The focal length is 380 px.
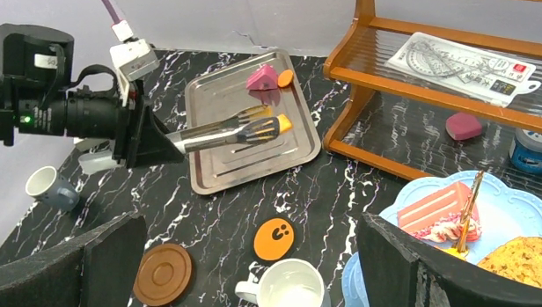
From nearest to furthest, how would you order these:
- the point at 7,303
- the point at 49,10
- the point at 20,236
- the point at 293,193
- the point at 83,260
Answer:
the point at 7,303 < the point at 83,260 < the point at 293,193 < the point at 20,236 < the point at 49,10

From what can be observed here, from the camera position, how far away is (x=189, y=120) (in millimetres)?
852

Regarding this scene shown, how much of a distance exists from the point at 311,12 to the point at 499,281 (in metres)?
0.801

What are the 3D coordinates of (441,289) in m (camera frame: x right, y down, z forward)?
(0.035, 0.028, 0.078)

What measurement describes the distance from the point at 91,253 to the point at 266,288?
428 millimetres

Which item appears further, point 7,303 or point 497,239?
point 497,239

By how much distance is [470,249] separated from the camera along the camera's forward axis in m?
0.337

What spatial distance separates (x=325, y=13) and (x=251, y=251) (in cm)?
50.5

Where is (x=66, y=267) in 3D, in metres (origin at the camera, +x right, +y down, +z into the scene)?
(-0.049, 0.028, 0.090)

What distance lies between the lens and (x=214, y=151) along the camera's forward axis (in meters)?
0.783

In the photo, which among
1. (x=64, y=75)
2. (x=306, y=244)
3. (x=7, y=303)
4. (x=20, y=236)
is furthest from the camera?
(x=20, y=236)

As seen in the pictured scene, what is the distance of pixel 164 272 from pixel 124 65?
0.366m

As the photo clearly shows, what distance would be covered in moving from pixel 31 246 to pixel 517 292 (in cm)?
90.1

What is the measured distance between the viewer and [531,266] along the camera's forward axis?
28.7 cm

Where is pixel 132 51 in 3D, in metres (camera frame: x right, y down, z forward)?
(-0.157, -0.115, 0.435)

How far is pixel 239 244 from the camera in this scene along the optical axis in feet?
2.094

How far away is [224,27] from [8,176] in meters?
0.605

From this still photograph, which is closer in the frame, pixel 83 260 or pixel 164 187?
pixel 83 260

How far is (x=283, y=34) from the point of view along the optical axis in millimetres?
890

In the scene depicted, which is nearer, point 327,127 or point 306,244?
point 306,244

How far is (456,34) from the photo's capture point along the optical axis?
1.863 feet

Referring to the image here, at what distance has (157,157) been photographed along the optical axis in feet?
1.698

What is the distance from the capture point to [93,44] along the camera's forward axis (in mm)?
990
